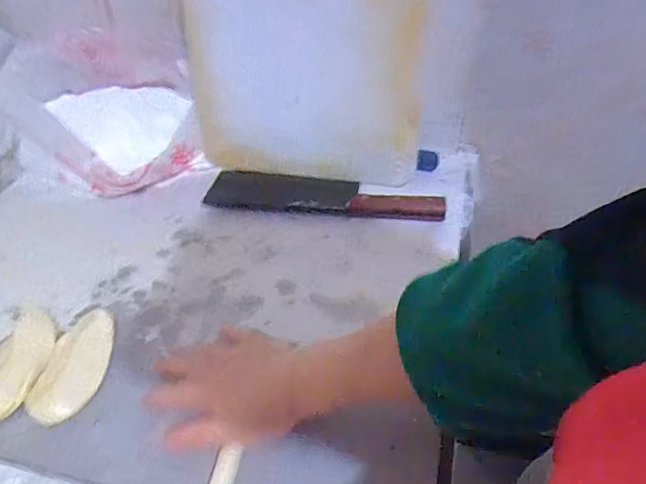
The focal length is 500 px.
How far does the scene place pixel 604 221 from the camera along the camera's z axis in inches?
10.12

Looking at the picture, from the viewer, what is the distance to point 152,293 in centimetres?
53.5

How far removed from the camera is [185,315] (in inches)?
20.07

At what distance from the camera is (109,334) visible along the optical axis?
1.562 ft

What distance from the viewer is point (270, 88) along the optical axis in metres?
0.63

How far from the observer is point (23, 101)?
0.67 meters

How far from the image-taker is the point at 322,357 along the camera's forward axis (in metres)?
0.39

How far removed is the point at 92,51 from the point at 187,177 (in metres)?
0.24

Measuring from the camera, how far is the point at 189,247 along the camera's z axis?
1.934ft

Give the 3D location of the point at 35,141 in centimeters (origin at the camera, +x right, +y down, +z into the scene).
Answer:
(-38.0, -13.3, 67.1)

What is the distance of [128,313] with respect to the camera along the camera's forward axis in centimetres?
51.3

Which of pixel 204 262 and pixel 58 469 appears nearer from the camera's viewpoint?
pixel 58 469

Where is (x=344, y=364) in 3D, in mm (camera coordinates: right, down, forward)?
(18, 98, 390)

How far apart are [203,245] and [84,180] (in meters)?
0.20

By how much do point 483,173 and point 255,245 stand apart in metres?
0.38

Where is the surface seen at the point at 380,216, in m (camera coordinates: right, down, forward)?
(0.072, -0.031, 0.611)

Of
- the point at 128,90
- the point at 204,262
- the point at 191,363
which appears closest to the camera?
the point at 191,363

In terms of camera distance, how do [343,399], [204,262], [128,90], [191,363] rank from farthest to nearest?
[128,90] → [204,262] → [191,363] → [343,399]

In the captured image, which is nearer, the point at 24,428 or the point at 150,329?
the point at 24,428

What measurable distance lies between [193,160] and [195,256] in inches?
6.40

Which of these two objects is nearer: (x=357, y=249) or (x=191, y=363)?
(x=191, y=363)

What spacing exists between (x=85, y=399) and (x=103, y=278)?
0.521 ft

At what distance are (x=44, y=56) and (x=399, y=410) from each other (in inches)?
27.69
